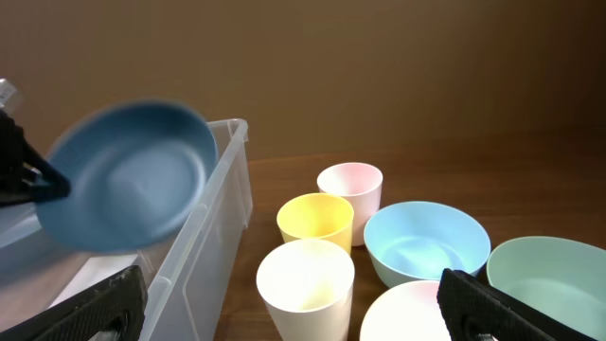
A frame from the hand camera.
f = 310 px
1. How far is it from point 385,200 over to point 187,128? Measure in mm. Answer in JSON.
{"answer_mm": 289}
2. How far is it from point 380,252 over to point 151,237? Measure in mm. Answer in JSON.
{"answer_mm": 240}
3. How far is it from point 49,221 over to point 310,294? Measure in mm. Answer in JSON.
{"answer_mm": 257}
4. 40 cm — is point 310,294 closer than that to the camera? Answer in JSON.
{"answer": true}
